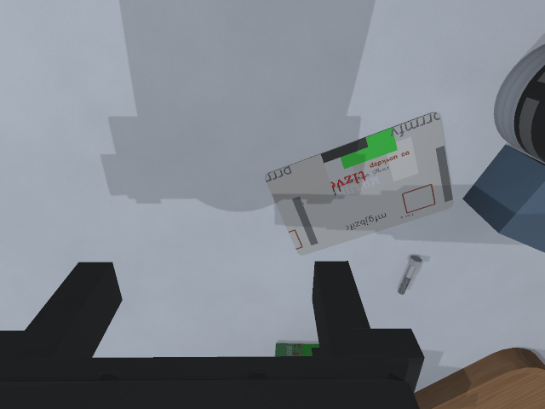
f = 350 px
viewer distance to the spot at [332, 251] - 20 centimetres
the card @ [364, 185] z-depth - 17 centimetres
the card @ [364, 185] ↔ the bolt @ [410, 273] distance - 6 centimetres
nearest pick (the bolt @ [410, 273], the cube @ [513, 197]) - the cube
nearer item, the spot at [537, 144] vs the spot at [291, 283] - the spot at [537, 144]
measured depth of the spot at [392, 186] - 18 centimetres
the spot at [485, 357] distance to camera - 24 centimetres
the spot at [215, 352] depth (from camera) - 23 centimetres
